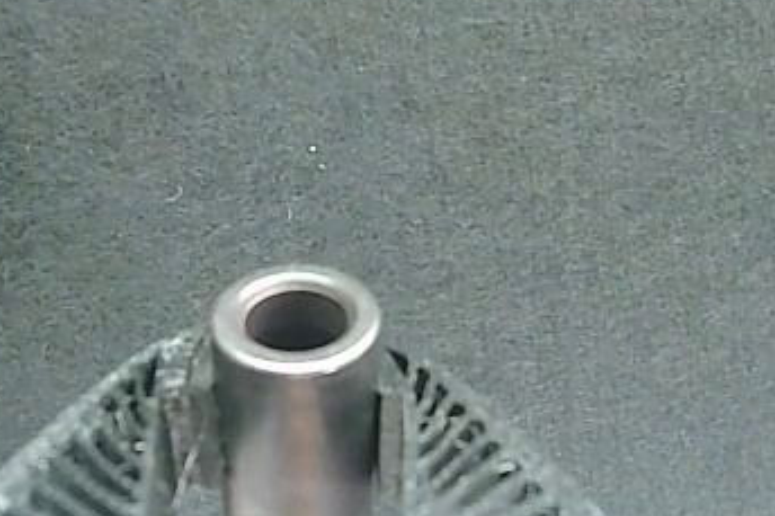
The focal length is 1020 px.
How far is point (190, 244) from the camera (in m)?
0.209
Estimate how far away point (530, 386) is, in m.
0.229
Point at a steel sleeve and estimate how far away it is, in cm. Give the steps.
Pixel: (294, 469)
Opposite edges: (210, 428), (379, 428)
Size in pixels = 379 - 210 = 169 px
Physical size ~ 2.0 cm
Distance from the camera = focal length * physical size / size in pixels = 1020 * 2.0 / 169 = 12.1 cm
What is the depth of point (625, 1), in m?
0.246
